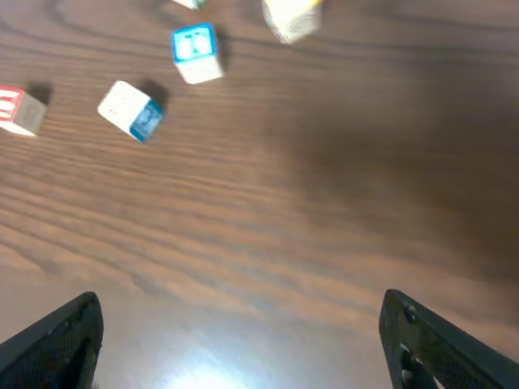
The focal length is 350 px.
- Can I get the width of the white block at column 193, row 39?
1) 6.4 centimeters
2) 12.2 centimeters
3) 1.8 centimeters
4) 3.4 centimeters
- 4
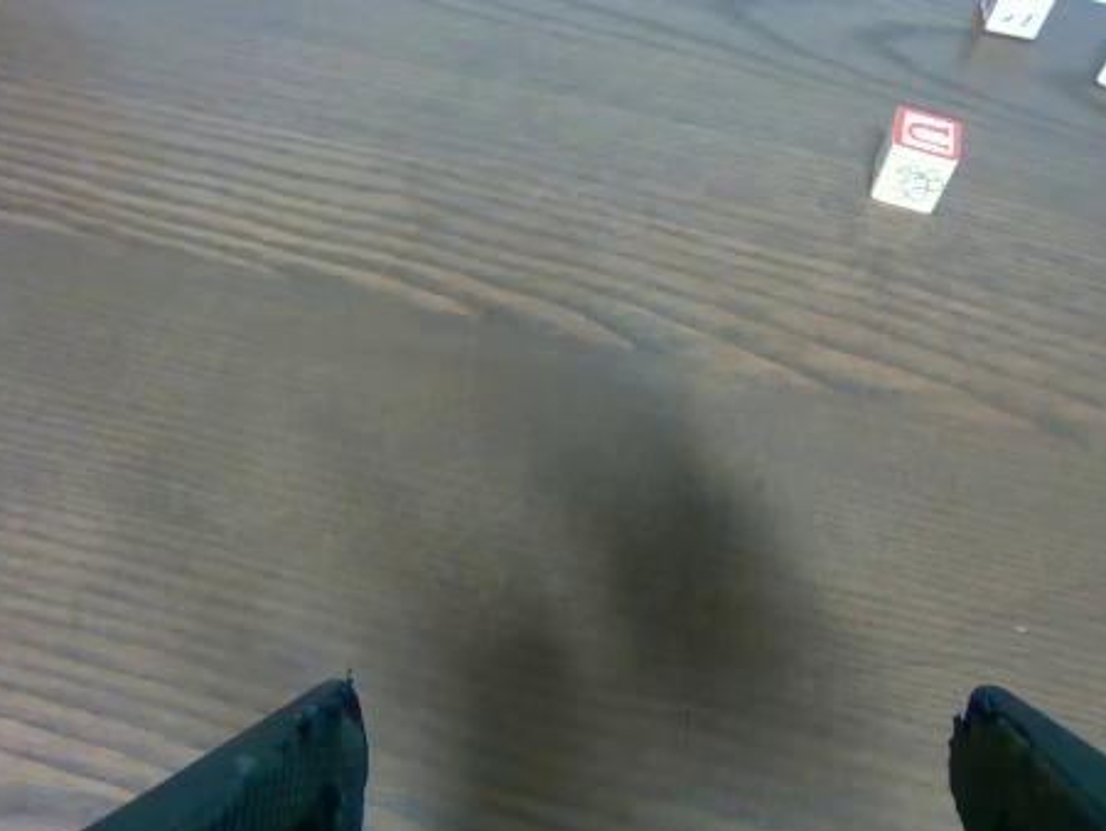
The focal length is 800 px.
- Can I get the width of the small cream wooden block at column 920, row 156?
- 3.2 centimeters
